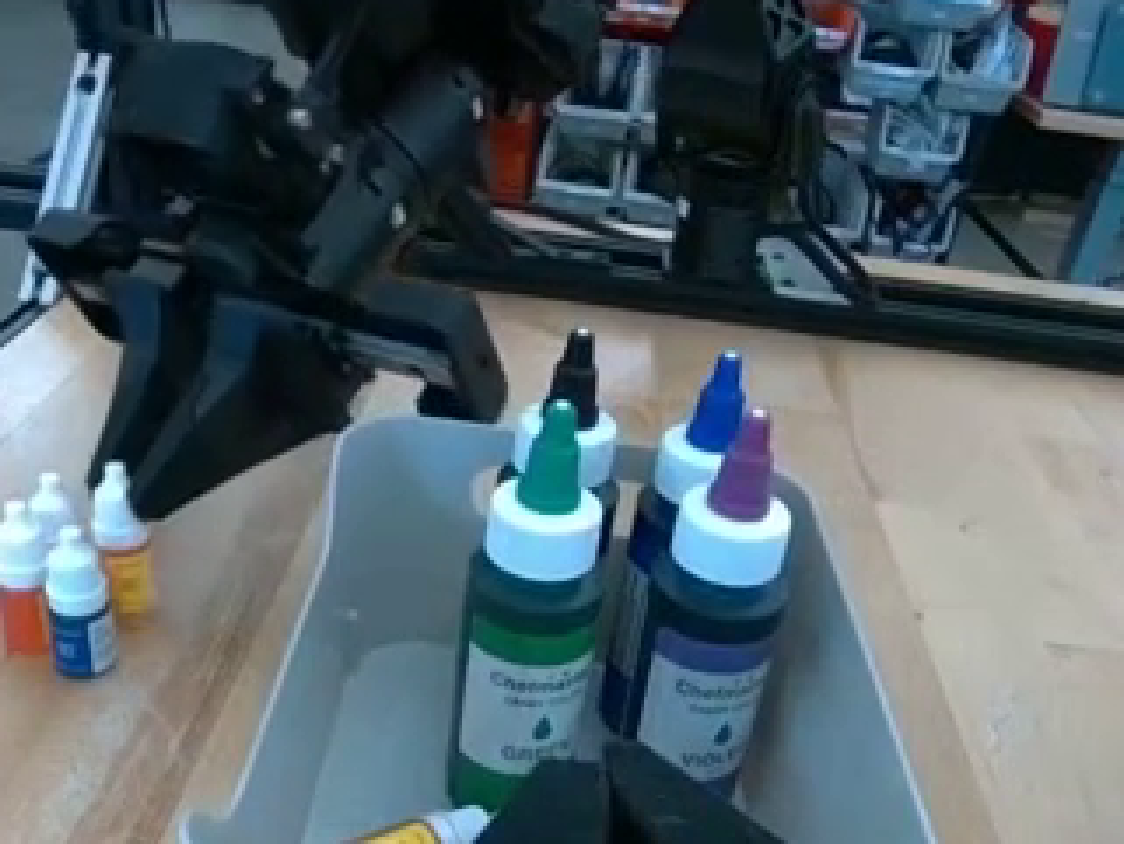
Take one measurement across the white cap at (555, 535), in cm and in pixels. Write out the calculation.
Physical span ≈ 2.6 cm
Endpoints: (490, 526), (597, 542)
Apparent span = √((597 − 490)² + (542 − 526)²) = 108 px
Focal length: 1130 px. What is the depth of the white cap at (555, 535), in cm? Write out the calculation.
Distance from the camera = focal length × physical span / apparent span = 1130 × 2.6 / 108 = 27.2 cm
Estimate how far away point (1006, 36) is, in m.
2.00
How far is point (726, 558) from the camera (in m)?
0.27
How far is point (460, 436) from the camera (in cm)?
34.4
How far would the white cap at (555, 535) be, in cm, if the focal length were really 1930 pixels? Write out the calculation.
Distance from the camera = focal length × physical span / apparent span = 1930 × 2.6 / 108 = 46.5 cm
